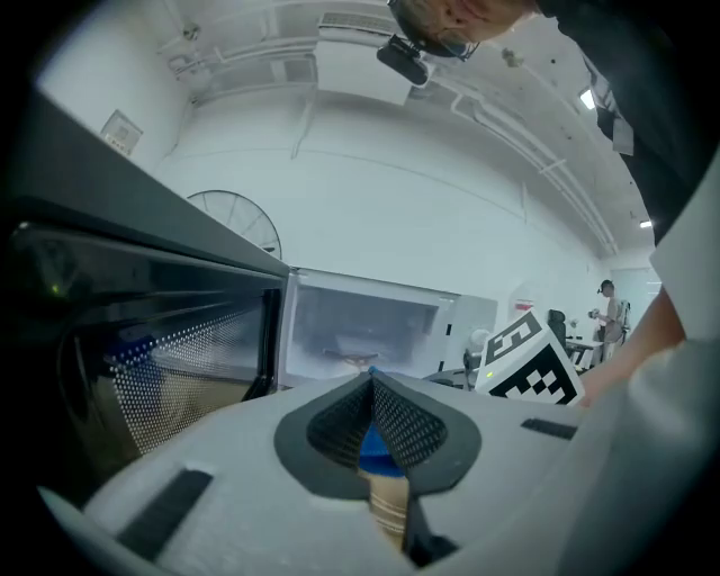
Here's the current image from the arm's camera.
Prompt: how far away is point (468, 233) from the camera in this shot
In m, please. No need to be exact.
Response: 1.4

Prompt: how far away is point (297, 145) from the camera in this shot
In m, please. No need to be exact.
Response: 1.2

Prompt: how far away is point (410, 177) from the camera in this shot
In m, please. No need to be exact.
Response: 1.3

Prompt: how far away is point (332, 259) from the camera in this shot
In m, please. No need to be exact.
Response: 1.2

Prompt: how far away is point (291, 359) from the camera in this shot
In m, please. No need to be exact.
Response: 0.3

Prompt: how far away is point (376, 132) from the camera in this shot
In m, please. No need to be exact.
Response: 1.3

Prompt: i need the depth for point (262, 234)
In m, please. No need to be exact.
Response: 1.0

